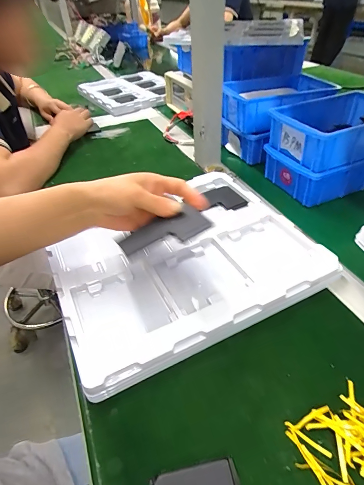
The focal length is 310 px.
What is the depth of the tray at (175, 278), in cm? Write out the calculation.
Edges: (82, 388), (338, 258)
True span: about 38.7 cm
Span in pixels = sqrt((338 - 82)^2 + (388 - 258)^2) = 287 px
Distance = focal length * true span / span in pixels = 310 * 38.7 / 287 = 41.8 cm
